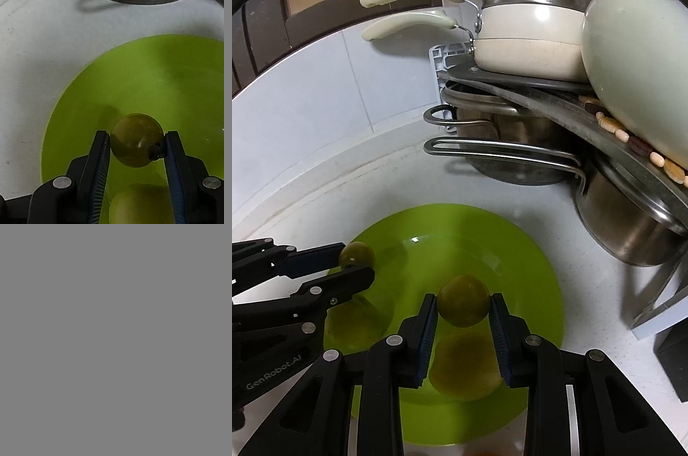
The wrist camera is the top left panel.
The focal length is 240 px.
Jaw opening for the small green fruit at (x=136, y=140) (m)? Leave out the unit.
0.026
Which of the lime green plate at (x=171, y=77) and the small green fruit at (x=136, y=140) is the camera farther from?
lime green plate
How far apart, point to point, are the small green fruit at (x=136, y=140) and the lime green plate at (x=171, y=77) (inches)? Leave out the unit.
4.2
